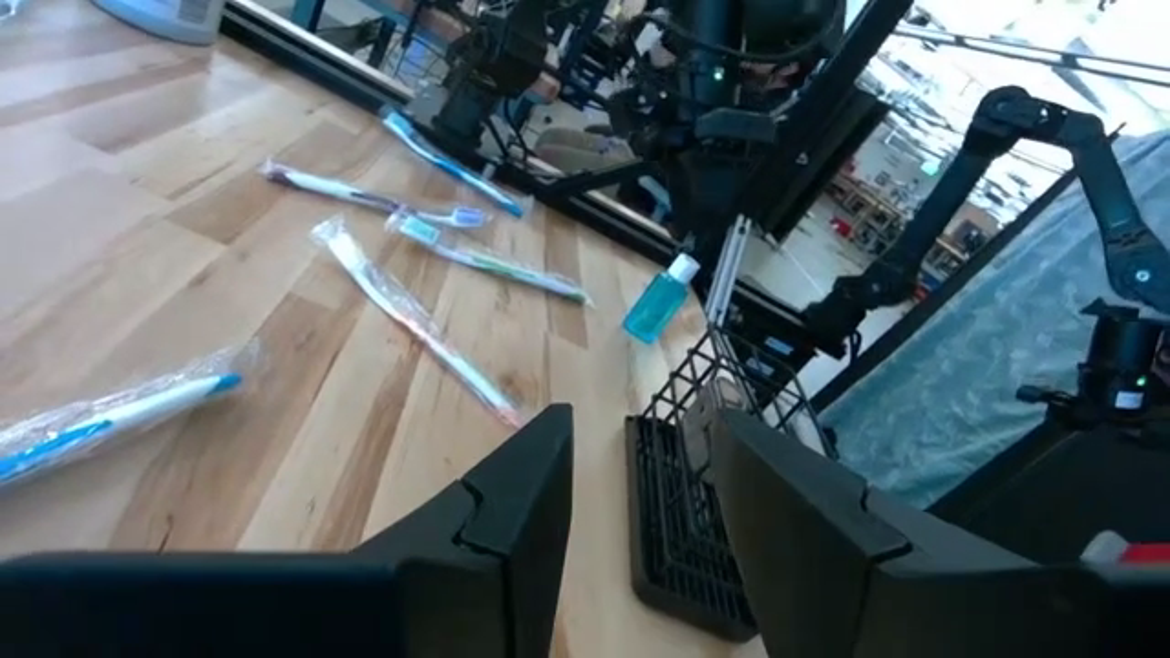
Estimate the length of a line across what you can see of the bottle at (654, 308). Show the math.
Real size ~ 9.1 cm
Endpoints: (634, 337), (691, 258)
Apparent size = sqrt((691 - 634)**2 + (337 - 258)**2) = 97 px
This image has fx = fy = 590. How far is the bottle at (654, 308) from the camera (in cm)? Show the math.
Depth = focal length * real size / apparent size = 590 * 9.1 / 97 = 55.4 cm
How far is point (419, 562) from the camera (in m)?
0.036
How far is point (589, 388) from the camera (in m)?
0.455
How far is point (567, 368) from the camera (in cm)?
45.9
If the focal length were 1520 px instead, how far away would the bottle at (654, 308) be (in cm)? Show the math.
Depth = focal length * real size / apparent size = 1520 * 9.1 / 97 = 142.6 cm
